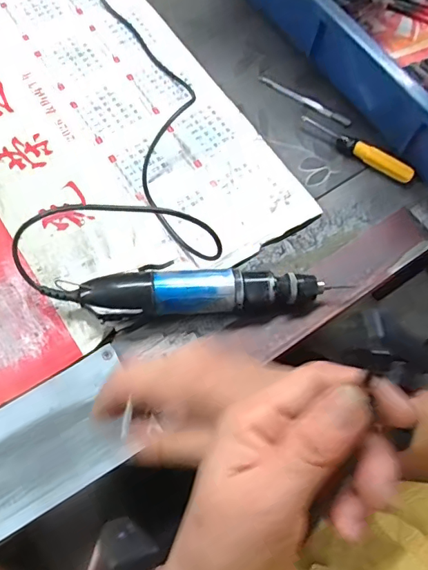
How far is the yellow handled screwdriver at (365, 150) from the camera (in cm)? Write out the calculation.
Opposite edges: (302, 120), (413, 178)
Real size across the view ≈ 12.9 cm
Size in pixels = sqrt((413 - 302)^2 + (178 - 120)^2) = 125 px
Focal length ≈ 470 px
Distance = focal length * real size / size in pixels = 470 * 12.9 / 125 = 48.5 cm
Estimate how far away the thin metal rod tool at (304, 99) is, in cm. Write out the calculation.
Opposite edges: (259, 76), (351, 125)
Real size across the view ≈ 11.2 cm
Size in pixels = sqrt((351 - 259)^2 + (125 - 76)^2) = 104 px
Distance = focal length * real size / size in pixels = 470 * 11.2 / 104 = 50.6 cm
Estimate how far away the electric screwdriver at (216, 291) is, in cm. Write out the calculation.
Opposite edges: (71, 300), (332, 288)
Real size across the view ≈ 23.3 cm
Size in pixels = sqrt((332 - 71)^2 + (300 - 288)^2) = 261 px
Distance = focal length * real size / size in pixels = 470 * 23.3 / 261 = 42.0 cm
